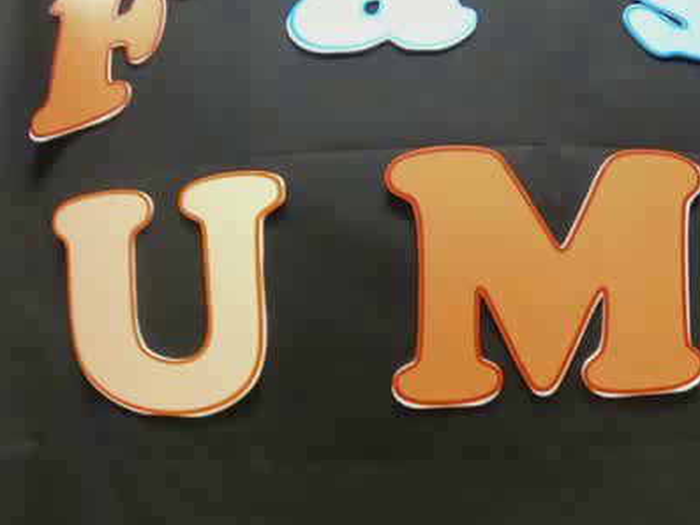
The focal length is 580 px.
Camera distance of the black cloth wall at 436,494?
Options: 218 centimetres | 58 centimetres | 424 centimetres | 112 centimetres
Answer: 58 centimetres
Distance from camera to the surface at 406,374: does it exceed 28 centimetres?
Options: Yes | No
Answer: Yes
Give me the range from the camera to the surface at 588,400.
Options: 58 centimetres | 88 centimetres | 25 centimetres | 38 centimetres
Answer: 58 centimetres
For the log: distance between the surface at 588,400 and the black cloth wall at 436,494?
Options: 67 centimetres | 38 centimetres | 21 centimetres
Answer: 21 centimetres
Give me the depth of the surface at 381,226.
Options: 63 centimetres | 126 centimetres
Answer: 63 centimetres
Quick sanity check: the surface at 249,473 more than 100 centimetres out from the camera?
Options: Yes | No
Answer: No
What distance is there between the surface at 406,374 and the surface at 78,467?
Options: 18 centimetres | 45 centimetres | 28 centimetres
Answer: 45 centimetres
